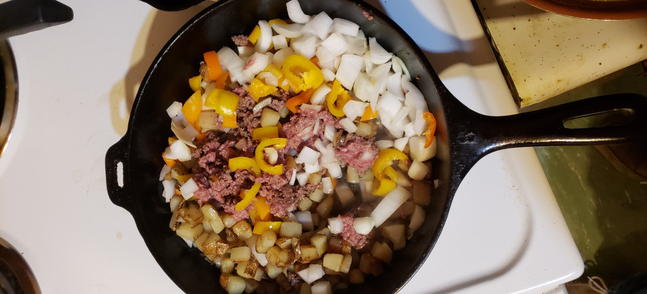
How far is the diced onion piece at x=389, y=204 located from the skillet handle at x=114, y=174, in cm? ~26.0 centimeters
Measure the straight-line distance from the spot at x=398, y=131 to the spot at x=74, y=212. In cm, please. It comes to 37.0 centimeters.
What's the camera's distance to the diced onion piece at x=389, y=204, in cm? Roughly 45.8 centimeters.
For this image, determine the depth of the skillet handle at x=114, y=174. In cm, please. It's about 44.3 centimeters away.
The spot at x=382, y=171 from the spot at x=584, y=8, distance, in cm? Just about 23.0 centimeters.
